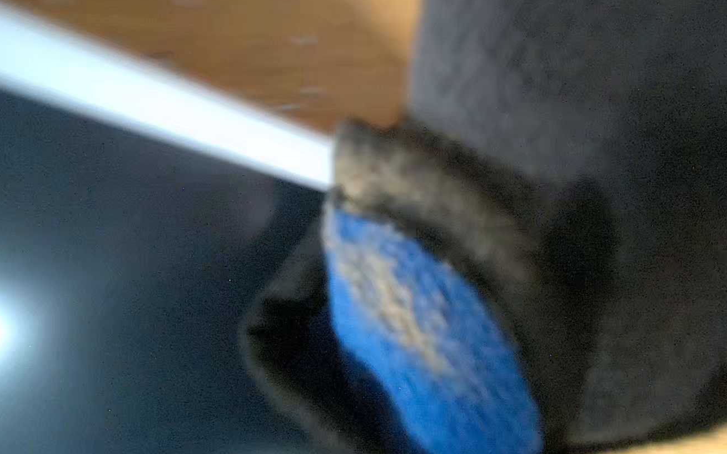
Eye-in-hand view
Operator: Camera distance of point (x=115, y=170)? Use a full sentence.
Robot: The camera sees point (x=115, y=170) at a depth of 5in.
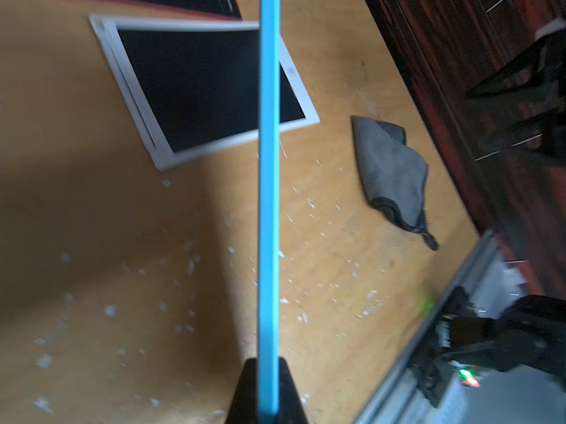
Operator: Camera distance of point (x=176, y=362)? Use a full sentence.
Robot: The camera sees point (x=176, y=362) at a depth of 9in.
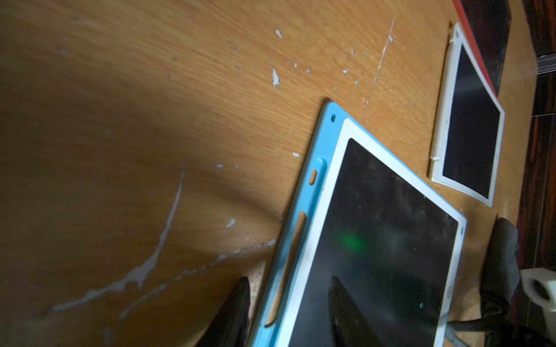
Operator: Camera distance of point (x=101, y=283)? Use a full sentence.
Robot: The camera sees point (x=101, y=283) at a depth of 3in.
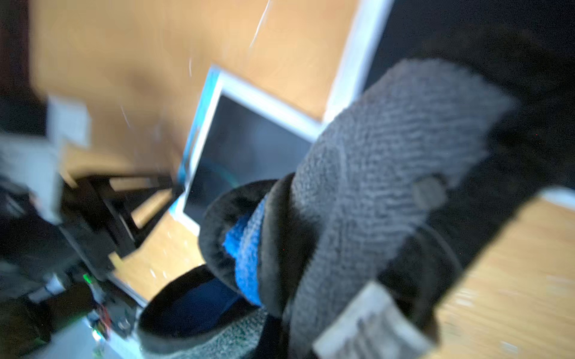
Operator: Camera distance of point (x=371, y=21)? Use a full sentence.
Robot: The camera sees point (x=371, y=21) at a depth of 7in.
